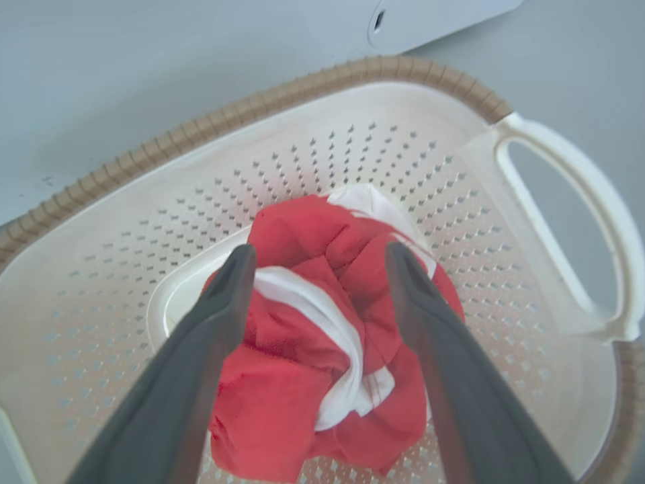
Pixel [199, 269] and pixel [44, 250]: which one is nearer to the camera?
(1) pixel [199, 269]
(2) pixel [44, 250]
2
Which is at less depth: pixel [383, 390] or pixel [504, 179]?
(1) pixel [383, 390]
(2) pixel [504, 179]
2
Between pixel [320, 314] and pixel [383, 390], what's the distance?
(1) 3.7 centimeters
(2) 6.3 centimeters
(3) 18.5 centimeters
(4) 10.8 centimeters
2
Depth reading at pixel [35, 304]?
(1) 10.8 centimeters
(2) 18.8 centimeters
2
